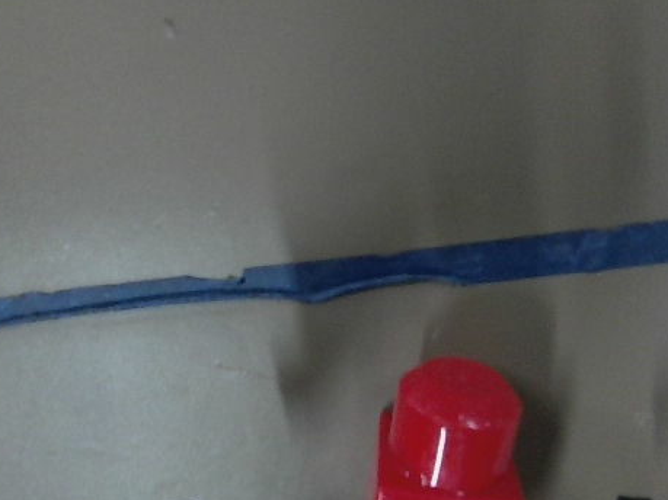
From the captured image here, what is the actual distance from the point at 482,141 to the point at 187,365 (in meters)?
0.089

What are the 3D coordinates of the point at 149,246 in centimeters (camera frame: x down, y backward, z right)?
(-0.1, -16.2, -4.4)

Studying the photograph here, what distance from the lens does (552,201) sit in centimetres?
15.2

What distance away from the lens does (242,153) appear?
15.5 centimetres

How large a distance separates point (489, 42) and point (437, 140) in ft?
0.075

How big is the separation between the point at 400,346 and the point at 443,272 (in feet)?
0.070

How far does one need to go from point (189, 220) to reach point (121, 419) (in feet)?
0.187

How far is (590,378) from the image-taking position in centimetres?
16.1

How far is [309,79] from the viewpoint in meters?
0.149

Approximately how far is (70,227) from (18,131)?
0.080 feet

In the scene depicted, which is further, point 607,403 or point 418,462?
point 607,403

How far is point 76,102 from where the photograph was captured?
15.5cm

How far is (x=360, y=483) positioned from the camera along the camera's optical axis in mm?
174

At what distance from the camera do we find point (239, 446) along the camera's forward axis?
0.174 m

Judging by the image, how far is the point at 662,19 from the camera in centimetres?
14.0

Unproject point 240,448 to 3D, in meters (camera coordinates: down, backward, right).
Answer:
(0.051, -0.174, -0.024)

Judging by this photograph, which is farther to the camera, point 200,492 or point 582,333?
point 200,492

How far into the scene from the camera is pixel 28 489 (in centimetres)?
18.3

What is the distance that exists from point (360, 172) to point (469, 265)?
0.033 metres

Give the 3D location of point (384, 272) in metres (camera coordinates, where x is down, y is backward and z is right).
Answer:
(0.005, -0.159, 0.012)
